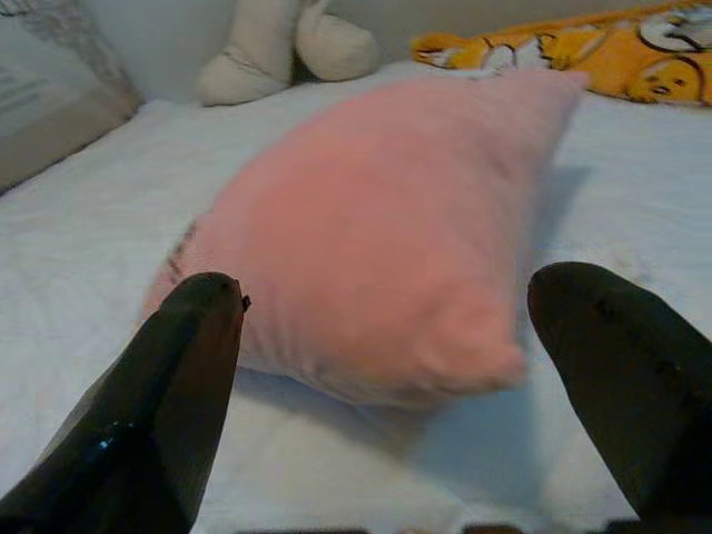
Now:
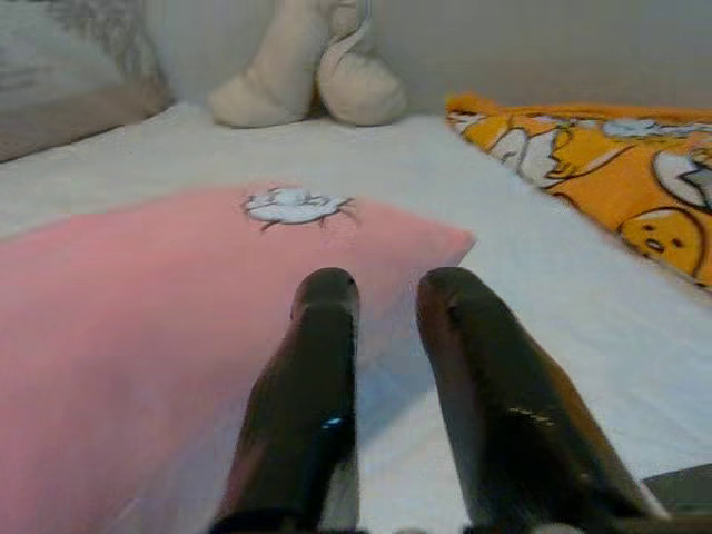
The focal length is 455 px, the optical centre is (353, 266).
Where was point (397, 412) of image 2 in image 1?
[570, 213]
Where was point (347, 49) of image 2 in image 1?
[321, 11]
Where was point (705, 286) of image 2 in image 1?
[710, 103]
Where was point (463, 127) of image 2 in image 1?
[443, 59]
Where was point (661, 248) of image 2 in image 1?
[666, 90]
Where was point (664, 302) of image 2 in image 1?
[688, 120]
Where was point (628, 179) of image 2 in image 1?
[620, 51]
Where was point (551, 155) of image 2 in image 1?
[541, 56]
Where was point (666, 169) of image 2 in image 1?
[653, 33]
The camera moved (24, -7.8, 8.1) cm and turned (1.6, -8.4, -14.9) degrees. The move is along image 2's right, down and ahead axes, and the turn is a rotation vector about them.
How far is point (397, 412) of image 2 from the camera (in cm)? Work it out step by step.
Match in image 1: (570, 213)
Lens distortion: small
Without the rotation = (570, 213) rotated by (-1.6, 8.4, 14.9) degrees = (663, 293)
Disparity in x = 663 - 397 = 266 px
Pixels from centre = 663 - 353 = 310 px
Depth = (focal length · move right - pixels from centre · move ahead) / disparity = (455 · 24 - 310 · 8.1) / 266 = (10920 - 2511) / 266 = 8409 / 266 = 31.6 cm
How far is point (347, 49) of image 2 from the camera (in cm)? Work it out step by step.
Match in image 1: (321, 11)
Lens distortion: small
Without the rotation = (321, 11) rotated by (-1.6, 8.4, 14.9) degrees = (452, 34)
Disparity in x = 452 - 347 = 105 px
Pixels from centre = 452 - 353 = 99 px
Depth = (focal length · move right - pixels from centre · move ahead) / disparity = (455 · 24 - 99 · 8.1) / 105 = (10920 - 801.9) / 105 = 10118.1 / 105 = 96.4 cm
